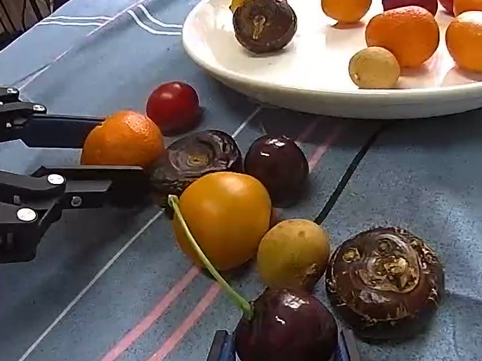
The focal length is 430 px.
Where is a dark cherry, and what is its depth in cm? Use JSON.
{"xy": [288, 337], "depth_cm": 11.1}
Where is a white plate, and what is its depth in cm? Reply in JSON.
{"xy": [422, 95], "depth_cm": 17.0}
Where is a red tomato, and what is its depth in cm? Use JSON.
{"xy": [173, 107], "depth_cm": 22.7}
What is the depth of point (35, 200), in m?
0.145
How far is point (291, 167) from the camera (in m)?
0.178
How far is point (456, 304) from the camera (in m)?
0.142
